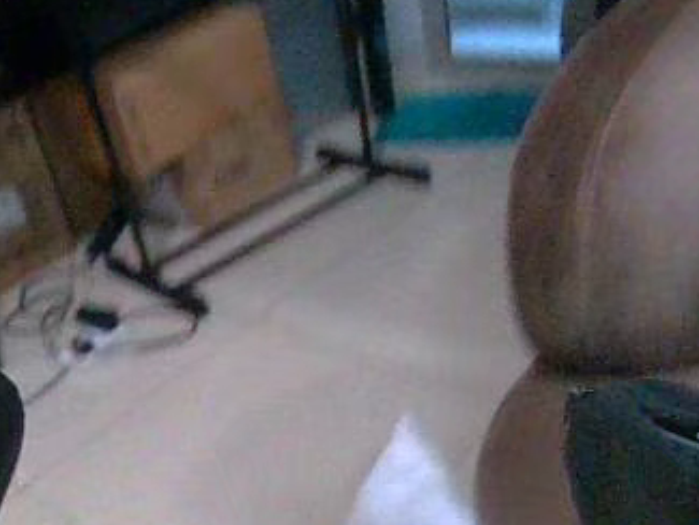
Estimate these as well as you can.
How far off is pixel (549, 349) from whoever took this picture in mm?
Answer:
805 millimetres
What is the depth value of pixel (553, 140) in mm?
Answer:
783 millimetres
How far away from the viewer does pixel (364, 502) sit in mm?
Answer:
763 millimetres
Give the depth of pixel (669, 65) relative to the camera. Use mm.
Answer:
789 millimetres
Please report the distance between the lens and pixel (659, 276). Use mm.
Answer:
785 millimetres
